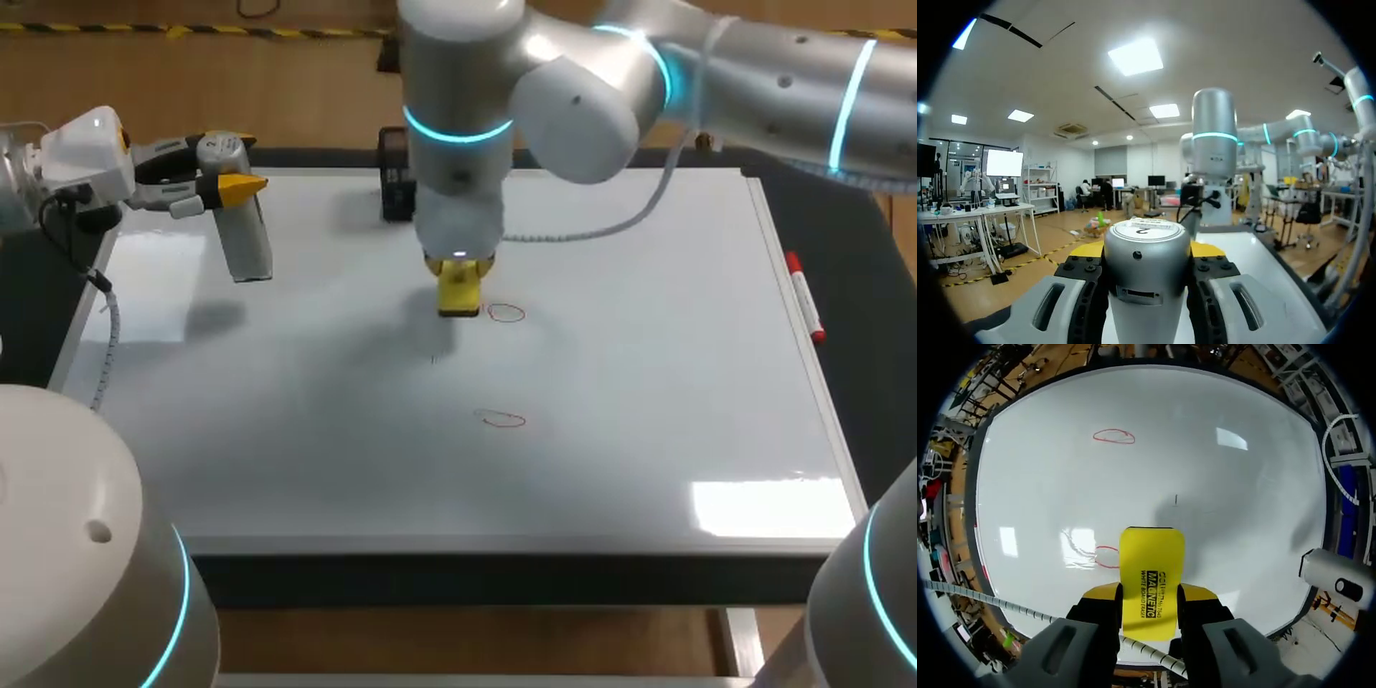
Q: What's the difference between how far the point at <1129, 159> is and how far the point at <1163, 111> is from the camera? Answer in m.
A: The difference in camera distance, the point at <1129, 159> minus the point at <1163, 111>, is 2.44 metres.
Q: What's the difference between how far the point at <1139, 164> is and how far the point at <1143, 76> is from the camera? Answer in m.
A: The difference in camera distance, the point at <1139, 164> minus the point at <1143, 76>, is 3.65 metres.
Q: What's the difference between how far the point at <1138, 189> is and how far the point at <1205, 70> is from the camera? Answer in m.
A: The difference in camera distance, the point at <1138, 189> minus the point at <1205, 70>, is 3.31 metres.
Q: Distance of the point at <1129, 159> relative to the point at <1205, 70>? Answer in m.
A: A straight line from the point at <1205, 70> to the point at <1129, 159> would be 4.39 metres long.
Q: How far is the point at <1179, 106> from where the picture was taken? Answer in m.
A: From the lens, the point at <1179, 106> is about 3.06 metres away.
